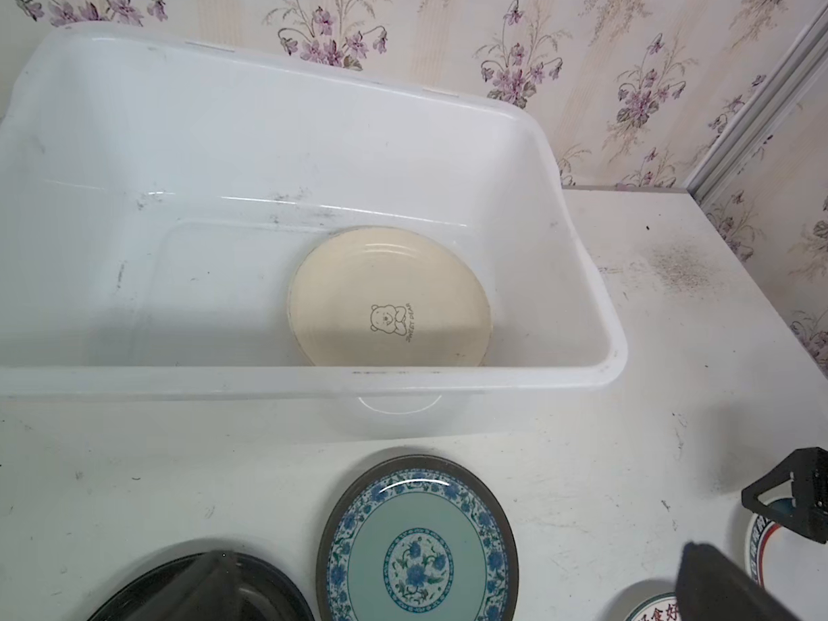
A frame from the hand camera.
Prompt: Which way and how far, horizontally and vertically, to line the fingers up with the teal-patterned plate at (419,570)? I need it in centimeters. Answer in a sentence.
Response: The move is 3.3 centimeters to the left and 22.9 centimeters down.

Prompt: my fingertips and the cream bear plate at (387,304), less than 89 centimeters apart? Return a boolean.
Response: true

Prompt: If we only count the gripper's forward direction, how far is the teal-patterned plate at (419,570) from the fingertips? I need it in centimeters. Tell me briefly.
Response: Something like 16.2 centimeters.

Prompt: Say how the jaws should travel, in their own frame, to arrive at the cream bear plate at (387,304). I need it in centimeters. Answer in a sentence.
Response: It's 7.5 centimeters to the left, 10.7 centimeters down and 34.4 centimeters forward in the gripper's frame.

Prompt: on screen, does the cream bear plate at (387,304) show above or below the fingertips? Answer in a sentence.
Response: The cream bear plate at (387,304) appears above the fingertips in the 2D image.

